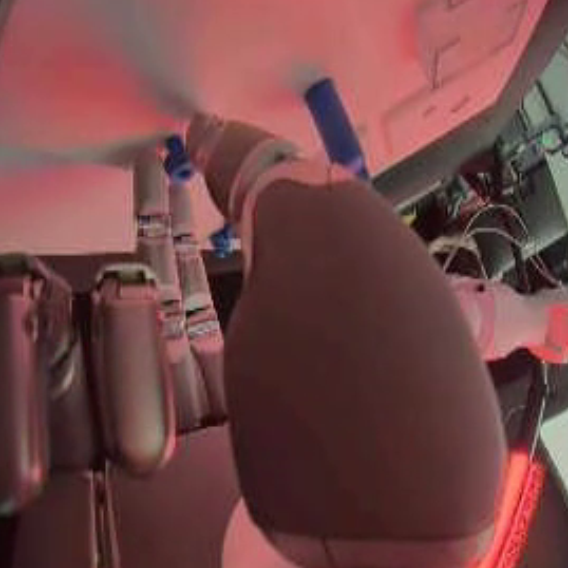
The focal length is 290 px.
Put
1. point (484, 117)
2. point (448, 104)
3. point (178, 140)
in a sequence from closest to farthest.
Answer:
1. point (178, 140)
2. point (448, 104)
3. point (484, 117)

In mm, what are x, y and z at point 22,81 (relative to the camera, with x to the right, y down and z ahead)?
(-80, -50, 54)

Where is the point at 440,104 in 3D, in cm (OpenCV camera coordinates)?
(14.4, -12.5, 21.6)

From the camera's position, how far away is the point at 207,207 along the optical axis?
21.9 centimetres

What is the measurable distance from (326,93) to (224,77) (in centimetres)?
4.8

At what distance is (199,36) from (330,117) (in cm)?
6.5

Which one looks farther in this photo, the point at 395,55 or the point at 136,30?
the point at 395,55

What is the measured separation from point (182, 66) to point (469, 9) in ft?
0.472

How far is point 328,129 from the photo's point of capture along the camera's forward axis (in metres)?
0.122

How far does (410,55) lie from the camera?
0.144m

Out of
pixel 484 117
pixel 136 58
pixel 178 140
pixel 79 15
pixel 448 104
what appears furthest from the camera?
pixel 484 117

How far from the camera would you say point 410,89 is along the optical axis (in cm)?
18.1

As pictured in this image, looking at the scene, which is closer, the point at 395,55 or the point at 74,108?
the point at 74,108

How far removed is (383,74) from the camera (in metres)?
0.153

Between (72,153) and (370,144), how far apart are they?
237mm

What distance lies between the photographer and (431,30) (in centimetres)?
11.7

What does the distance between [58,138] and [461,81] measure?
27.6 cm

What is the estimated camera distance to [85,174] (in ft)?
0.360

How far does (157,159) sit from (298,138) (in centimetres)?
9.8

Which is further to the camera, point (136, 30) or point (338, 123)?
point (338, 123)

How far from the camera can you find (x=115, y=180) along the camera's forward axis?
0.126 metres

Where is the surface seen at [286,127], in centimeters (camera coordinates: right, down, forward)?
(0.2, -7.4, 15.9)

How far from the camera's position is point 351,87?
153 mm
